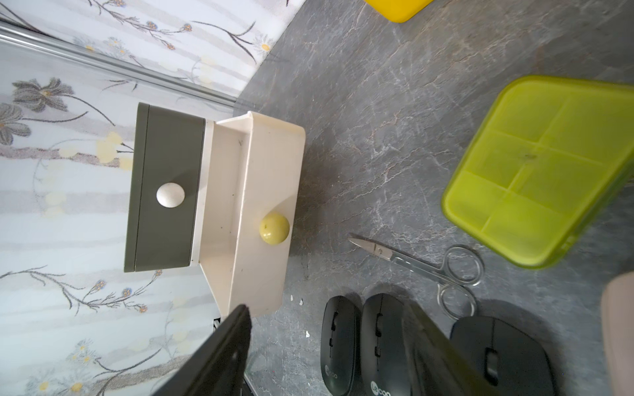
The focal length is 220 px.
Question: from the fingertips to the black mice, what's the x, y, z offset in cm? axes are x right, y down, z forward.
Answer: (1.9, 9.6, 13.7)

